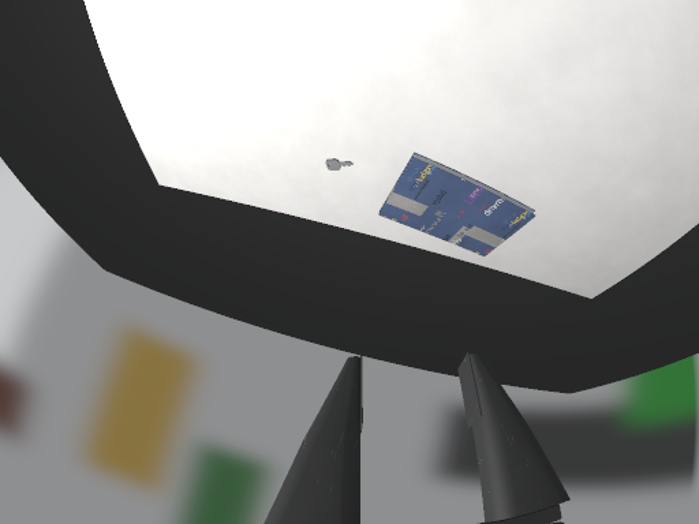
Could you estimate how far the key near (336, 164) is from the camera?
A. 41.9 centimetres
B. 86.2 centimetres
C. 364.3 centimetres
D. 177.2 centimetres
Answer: A
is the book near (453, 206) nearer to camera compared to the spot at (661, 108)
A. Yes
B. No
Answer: B
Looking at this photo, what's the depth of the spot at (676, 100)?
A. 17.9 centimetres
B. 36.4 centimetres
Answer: A
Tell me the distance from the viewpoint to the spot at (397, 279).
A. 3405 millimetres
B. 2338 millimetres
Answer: B
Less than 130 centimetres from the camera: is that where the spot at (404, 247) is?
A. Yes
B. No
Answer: B
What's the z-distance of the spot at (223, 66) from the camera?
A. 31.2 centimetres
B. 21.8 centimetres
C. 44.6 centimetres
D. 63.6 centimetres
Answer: A
